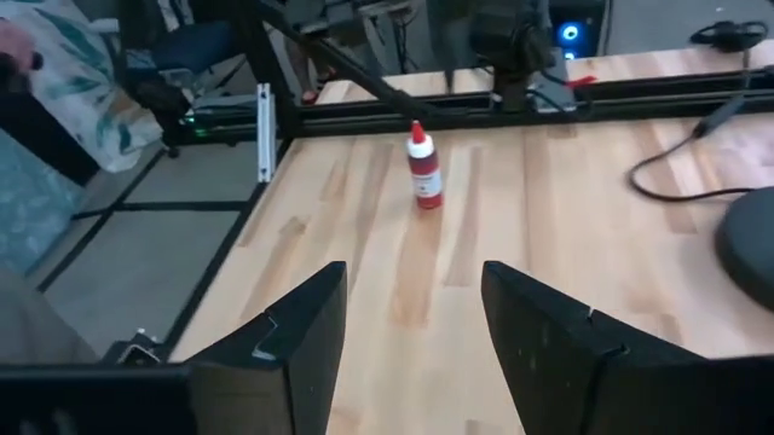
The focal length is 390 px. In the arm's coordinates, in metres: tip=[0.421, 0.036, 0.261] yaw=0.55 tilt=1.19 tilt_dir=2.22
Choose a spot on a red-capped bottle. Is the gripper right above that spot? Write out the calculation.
Red-capped bottle: at (423, 156)
Where the gripper would land: below the image
Offset right in the image ≈ -0.007 m
Offset up in the image ≈ 0.304 m
Image right, in the arm's axes = (cos(yaw), sin(yaw)) = (cos(0.55), sin(0.55)) = (0.853, 0.523)
Image up, in the arm's axes = (-sin(yaw), cos(yaw)) = (-0.523, 0.853)
Move = offset right × image right + offset up × image up = -0.007 × (0.853, 0.523) + 0.304 × (-0.523, 0.853) = (-0.165, 0.256) m
Goal = tip + move = (0.421, 0.036) + (-0.165, 0.256) = (0.256, 0.292) m
Distance to move = √((-0.165)² + 0.256²) = 0.305 m
Lined up (within 0.02 m)? 0.305 ≥ 0.02, so no
